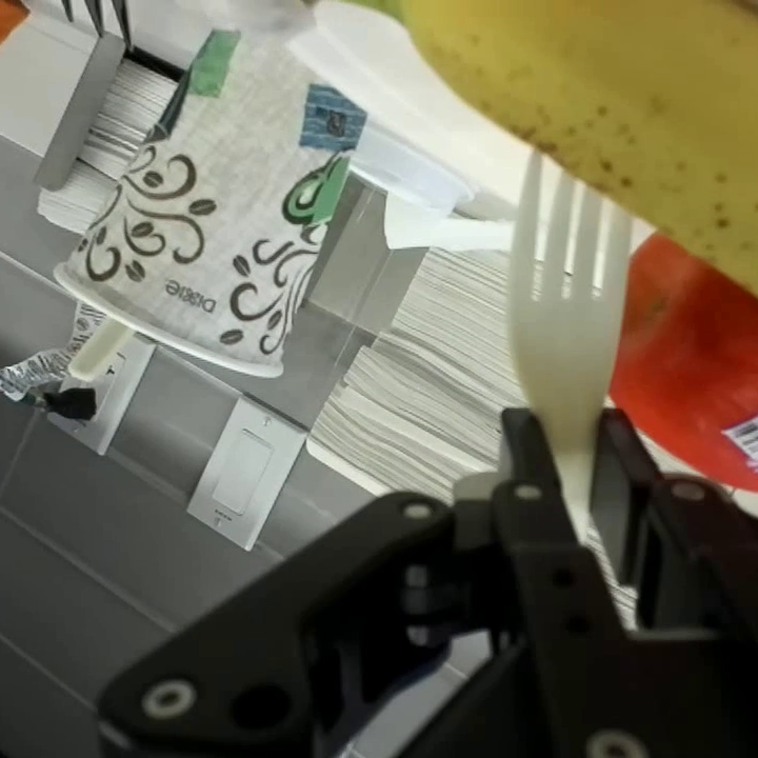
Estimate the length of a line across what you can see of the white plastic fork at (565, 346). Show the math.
Physical span ≈ 2.3 cm
Edges: (510, 341), (615, 352)
Span in the image = √((615 − 510)² + (352 − 341)²) = 106 px
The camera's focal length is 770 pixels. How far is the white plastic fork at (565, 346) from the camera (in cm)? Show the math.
Distance = focal length × physical span / span in the image = 770 × 2.3 / 106 = 16.7 cm
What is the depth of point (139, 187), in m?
0.262
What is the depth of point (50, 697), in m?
0.721
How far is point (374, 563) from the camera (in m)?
0.105
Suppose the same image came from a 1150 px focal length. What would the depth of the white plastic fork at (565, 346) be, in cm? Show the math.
Distance = focal length × physical span / span in the image = 1150 × 2.3 / 106 = 25.0 cm
